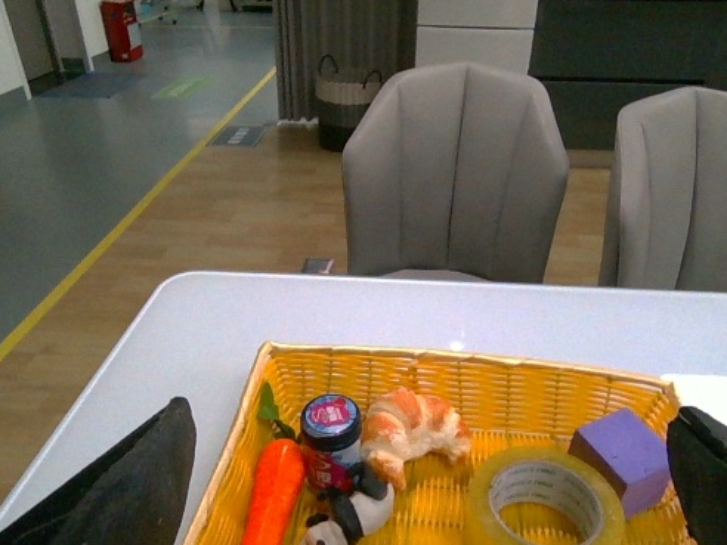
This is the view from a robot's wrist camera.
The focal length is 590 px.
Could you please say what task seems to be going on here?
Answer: A gripper seems to be positioned over a container of assorted items, perhaps to pick one up or put one down, though no item is being held in view.
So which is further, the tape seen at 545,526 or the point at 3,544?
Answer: tape seen at 545,526
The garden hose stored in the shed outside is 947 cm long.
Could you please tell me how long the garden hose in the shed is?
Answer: The garden hose in the shed is 947 cm long.
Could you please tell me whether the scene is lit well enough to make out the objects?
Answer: Yes, the scene is lit well enough to make out the objects clearly.
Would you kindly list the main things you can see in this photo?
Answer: There is a yellow basket holding a carrot, a jar, a croissant, a roll of tape, a purple block and a black-and-white toy, on a white table with grey chairs behind it.
